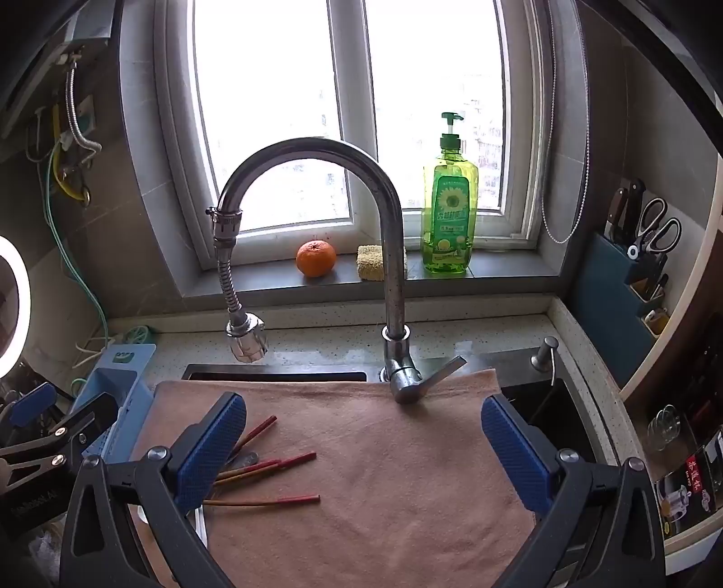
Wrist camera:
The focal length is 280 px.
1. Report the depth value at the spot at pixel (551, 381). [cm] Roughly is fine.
37 cm
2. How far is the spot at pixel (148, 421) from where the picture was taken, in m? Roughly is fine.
0.32 m
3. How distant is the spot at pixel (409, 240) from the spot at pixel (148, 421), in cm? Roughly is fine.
60 cm
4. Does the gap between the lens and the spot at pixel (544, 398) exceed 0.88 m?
nope
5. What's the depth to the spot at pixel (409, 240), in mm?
571 mm
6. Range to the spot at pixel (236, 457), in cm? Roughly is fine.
29 cm
